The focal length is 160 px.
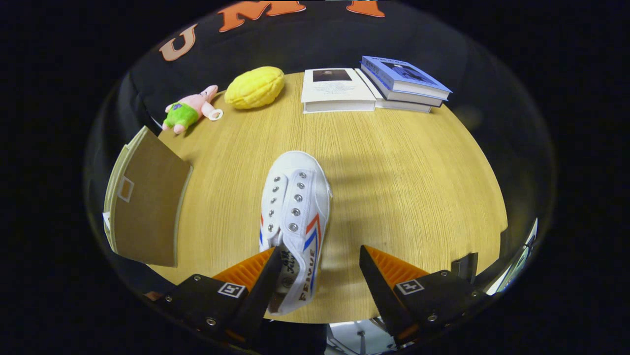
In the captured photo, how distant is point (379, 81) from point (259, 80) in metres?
0.312

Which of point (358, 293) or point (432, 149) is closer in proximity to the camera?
point (358, 293)

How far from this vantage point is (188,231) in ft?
0.792

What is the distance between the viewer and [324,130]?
0.323 meters

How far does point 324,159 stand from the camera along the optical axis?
11.45 inches

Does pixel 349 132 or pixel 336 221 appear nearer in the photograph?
pixel 336 221

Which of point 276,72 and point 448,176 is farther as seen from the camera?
point 276,72

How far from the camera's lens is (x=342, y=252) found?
0.717 feet

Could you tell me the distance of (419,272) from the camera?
0.271 feet

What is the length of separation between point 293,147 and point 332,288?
294mm

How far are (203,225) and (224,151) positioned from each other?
196 millimetres

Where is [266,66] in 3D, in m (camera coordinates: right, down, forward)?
(-0.159, -0.403, 0.339)

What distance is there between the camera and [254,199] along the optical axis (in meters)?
0.264

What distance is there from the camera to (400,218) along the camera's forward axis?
0.233 metres

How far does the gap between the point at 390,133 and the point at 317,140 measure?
16.0 cm

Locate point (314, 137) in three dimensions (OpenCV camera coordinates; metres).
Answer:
(-0.010, -0.107, 0.315)

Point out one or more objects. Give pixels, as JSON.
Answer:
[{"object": "pink plush toy", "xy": [191, 109]}]

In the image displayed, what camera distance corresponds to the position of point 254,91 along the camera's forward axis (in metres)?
0.316
